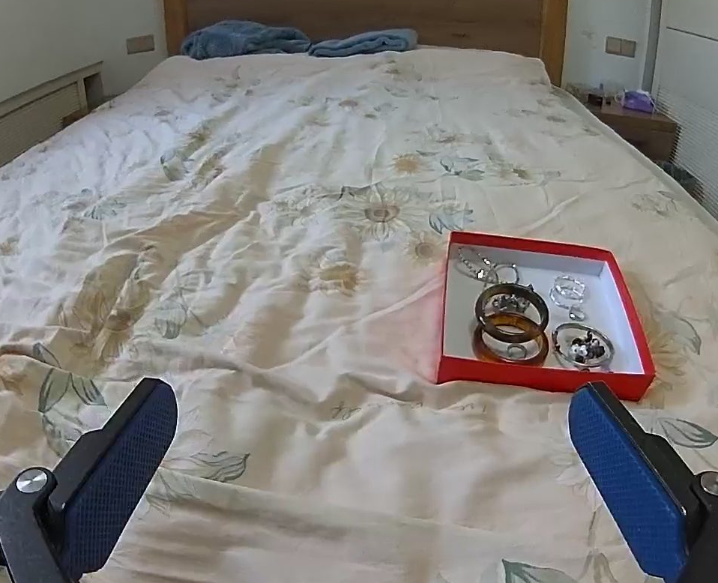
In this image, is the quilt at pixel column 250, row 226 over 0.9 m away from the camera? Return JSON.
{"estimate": false}
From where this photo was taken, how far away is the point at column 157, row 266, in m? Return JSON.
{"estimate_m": 0.553}
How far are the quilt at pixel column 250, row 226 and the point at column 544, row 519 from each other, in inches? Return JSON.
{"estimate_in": 20.7}
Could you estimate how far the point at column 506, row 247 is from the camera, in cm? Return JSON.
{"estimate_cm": 53.2}
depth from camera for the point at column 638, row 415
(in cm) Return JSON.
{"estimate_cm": 34.4}
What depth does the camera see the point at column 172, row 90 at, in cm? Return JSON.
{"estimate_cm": 141.3}
